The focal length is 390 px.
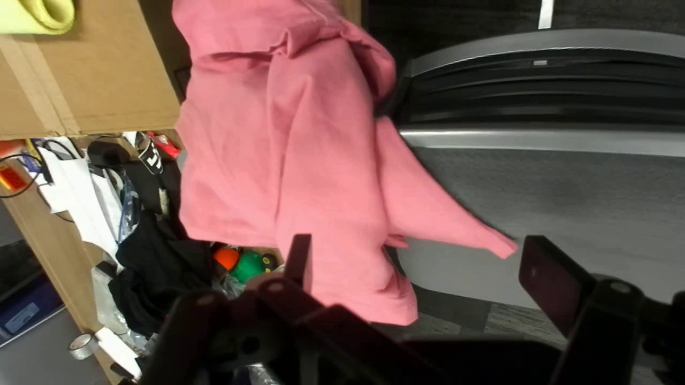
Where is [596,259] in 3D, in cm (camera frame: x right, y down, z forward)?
(11.1, 2.8, 17.2)

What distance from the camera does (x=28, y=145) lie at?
39.40 inches

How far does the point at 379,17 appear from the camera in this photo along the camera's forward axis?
3.878 ft

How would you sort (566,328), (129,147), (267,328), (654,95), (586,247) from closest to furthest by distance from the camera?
(267,328)
(566,328)
(586,247)
(654,95)
(129,147)

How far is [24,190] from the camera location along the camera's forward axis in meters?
1.139

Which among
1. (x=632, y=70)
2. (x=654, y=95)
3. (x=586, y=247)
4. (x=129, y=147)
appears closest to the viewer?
(x=586, y=247)

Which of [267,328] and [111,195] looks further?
[111,195]

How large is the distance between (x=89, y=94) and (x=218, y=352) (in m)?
0.374

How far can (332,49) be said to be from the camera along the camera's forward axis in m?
0.192

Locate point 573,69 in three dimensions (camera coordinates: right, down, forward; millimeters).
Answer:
(344, -188, 587)

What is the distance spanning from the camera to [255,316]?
0.360 feet

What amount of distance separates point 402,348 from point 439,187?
10.4 centimetres

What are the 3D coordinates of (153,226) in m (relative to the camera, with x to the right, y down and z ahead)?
(-0.394, 0.067, 0.812)

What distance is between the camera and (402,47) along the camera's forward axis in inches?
47.35

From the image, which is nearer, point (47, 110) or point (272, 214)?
point (272, 214)

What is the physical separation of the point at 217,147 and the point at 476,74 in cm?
54.5

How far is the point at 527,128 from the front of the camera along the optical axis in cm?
15.7

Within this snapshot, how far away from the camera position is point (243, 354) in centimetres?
11.2

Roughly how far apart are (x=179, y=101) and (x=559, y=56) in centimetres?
55.5

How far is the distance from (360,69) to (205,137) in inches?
3.65

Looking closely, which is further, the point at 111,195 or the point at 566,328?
the point at 111,195

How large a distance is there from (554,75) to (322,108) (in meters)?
0.532

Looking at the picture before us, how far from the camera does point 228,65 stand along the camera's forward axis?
240 millimetres
